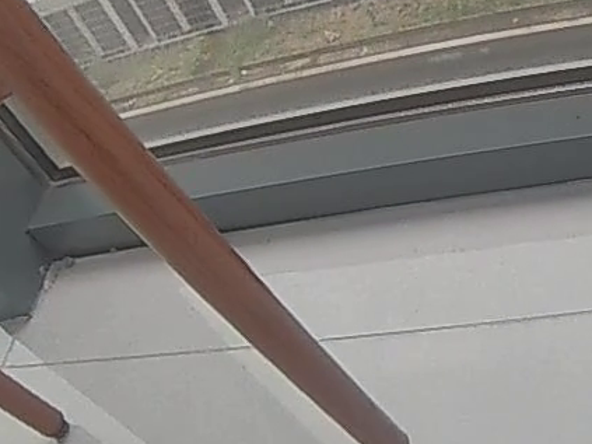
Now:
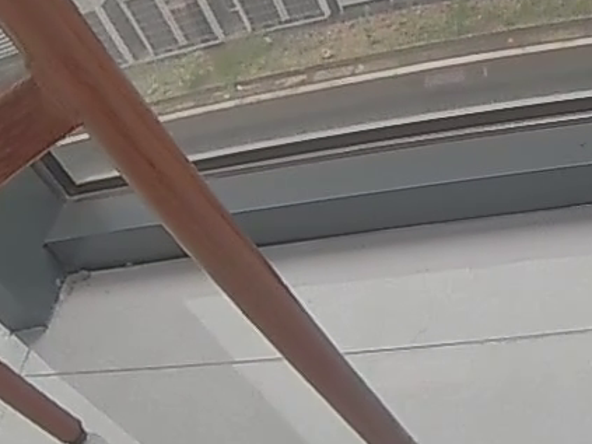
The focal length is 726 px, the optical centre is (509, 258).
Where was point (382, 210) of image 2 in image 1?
[379, 193]
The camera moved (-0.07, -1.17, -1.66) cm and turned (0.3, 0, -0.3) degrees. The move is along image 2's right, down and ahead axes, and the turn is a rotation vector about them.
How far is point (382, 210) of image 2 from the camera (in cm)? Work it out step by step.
Same point in image 1: (379, 193)
Lens distortion: small
With the camera's turn undone = (379, 193) rotated by (-0.3, 0, 0.3) degrees = (379, 196)
Parallax in y = 196 - 210 = -14 px
Pixels from centre = 196 - 258 = -62 px
Depth = (focal length * move down - pixels from centre * move ahead) / parallax = (726 * (-1.17) - (-62) * (-1.66)) / (-14) = (-849.42 - 102.92) / (-14) = -952.34 / (-14) = 68.0 cm
